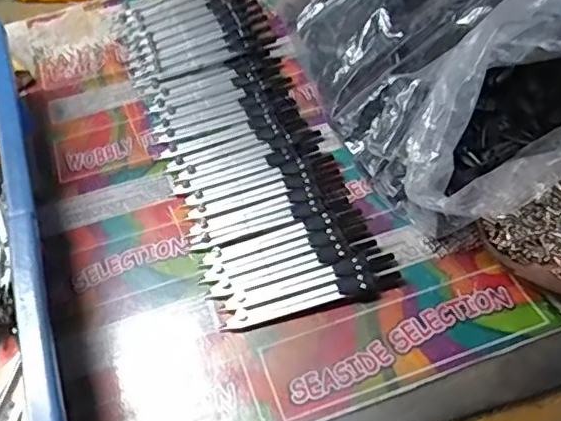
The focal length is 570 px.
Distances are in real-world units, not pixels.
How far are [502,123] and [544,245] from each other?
11.4 cm

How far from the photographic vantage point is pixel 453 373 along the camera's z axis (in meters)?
0.327

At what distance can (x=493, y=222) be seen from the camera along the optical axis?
36.8 cm

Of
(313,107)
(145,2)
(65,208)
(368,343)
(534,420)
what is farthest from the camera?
(145,2)

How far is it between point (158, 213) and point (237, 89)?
0.440ft

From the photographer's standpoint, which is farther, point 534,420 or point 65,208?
point 65,208

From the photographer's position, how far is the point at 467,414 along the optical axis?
0.314m

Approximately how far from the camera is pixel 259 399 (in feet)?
1.066

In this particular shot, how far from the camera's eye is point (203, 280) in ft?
1.219

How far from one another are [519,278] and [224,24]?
33.1 cm

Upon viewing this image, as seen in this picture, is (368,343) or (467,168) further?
(467,168)

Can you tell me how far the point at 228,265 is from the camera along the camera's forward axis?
0.377 metres

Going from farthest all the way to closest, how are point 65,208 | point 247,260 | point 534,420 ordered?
point 65,208
point 247,260
point 534,420

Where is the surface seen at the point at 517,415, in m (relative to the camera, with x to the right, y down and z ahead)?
(0.129, 0.112, 0.311)

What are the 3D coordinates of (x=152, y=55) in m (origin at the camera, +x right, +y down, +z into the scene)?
(-0.114, -0.137, 0.511)

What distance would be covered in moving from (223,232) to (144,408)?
0.414ft

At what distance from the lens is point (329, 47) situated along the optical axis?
0.476 meters

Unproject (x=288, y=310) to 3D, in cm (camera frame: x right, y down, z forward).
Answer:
(0.5, 6.3, 35.7)

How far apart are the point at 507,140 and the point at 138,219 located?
0.270 m

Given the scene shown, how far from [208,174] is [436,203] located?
0.168 m

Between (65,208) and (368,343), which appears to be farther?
(65,208)

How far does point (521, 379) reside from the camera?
321 millimetres

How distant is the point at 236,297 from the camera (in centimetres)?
36.2
